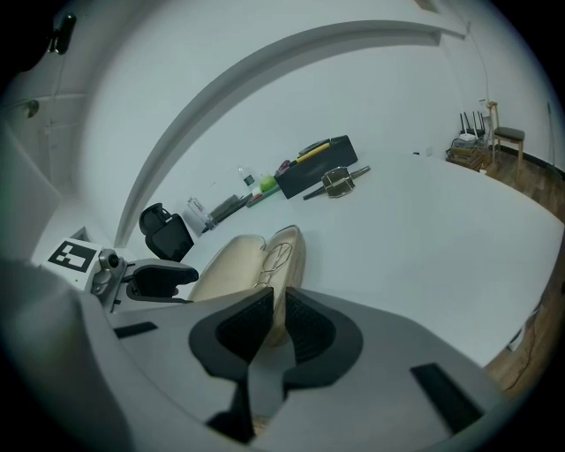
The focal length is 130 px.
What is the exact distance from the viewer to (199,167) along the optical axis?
2.807ft

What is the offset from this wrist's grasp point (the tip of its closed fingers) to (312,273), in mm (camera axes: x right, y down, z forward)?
(43, 8, 46)

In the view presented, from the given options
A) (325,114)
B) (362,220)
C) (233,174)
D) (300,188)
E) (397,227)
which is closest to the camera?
(397,227)

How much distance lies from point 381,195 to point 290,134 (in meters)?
0.789

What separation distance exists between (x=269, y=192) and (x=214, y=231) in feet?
1.207

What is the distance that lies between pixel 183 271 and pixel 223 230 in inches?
16.35

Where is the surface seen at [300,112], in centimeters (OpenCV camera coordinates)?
(11.4, -69.1, 68.8)

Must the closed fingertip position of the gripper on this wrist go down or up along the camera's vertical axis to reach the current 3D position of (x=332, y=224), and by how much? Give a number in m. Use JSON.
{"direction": "up", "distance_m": 0.050}

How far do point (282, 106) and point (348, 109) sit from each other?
430mm

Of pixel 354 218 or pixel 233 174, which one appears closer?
pixel 354 218

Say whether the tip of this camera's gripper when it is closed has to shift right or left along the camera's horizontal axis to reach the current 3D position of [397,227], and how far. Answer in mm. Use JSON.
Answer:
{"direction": "right", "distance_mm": 141}

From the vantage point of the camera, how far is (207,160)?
834 millimetres

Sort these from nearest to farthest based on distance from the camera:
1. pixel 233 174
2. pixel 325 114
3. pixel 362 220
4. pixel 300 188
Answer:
pixel 362 220, pixel 300 188, pixel 325 114, pixel 233 174

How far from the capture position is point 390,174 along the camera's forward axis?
20.4 cm

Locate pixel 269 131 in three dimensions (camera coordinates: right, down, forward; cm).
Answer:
(-8.1, -58.8, 75.0)

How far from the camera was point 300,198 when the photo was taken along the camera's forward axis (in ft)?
1.162

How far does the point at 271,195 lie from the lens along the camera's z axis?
56.1cm

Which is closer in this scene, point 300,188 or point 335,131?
point 300,188

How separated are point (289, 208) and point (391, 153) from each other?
0.310m

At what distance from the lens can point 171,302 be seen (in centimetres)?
10.5

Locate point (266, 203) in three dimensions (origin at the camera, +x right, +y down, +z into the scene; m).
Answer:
(-0.062, -0.075, 0.503)

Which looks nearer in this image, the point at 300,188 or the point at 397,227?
the point at 397,227

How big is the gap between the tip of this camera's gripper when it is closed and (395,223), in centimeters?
15.3

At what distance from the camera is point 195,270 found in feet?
0.564

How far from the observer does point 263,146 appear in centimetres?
80.2

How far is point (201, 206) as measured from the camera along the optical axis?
65.4 centimetres

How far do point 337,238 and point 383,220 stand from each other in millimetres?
65
